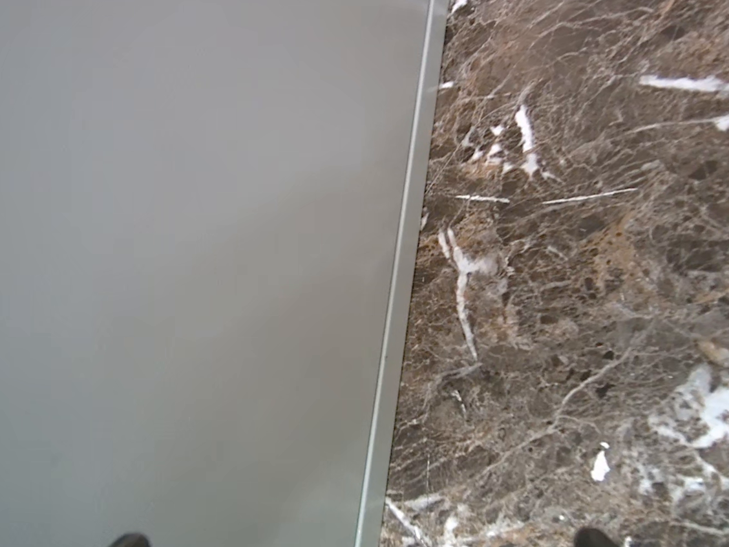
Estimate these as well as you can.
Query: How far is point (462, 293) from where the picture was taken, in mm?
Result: 231
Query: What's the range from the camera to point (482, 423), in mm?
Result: 207
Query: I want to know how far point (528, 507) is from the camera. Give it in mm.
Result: 186
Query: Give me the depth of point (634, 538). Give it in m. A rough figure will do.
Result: 0.16
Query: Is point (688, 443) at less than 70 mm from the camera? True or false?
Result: false
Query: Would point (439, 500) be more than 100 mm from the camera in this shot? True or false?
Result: true
